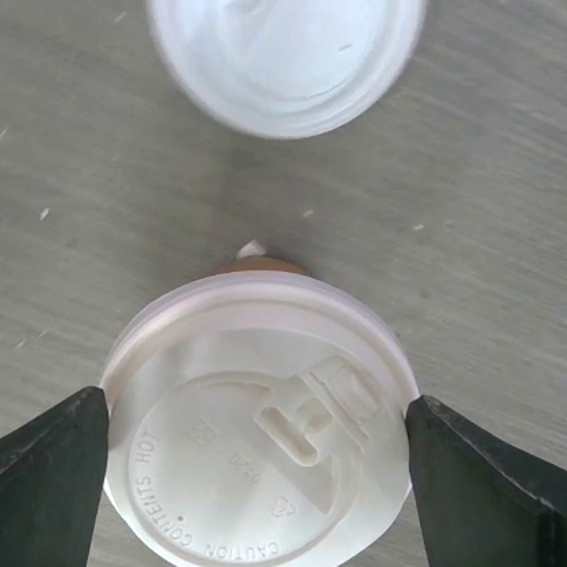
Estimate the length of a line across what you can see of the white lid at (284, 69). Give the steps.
Actual size ≈ 8.0 cm
Edges: (172, 69), (401, 69)
Size in the image = 401 - 172 = 229 px
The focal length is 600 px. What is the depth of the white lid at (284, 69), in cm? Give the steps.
Distance = focal length * actual size / size in the image = 600 * 8.0 / 229 = 21.0 cm
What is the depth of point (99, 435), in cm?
13.8
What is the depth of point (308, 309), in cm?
14.0
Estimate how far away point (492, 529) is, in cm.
9.3
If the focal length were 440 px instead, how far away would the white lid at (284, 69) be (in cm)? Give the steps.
Distance = focal length * actual size / size in the image = 440 * 8.0 / 229 = 15.4 cm
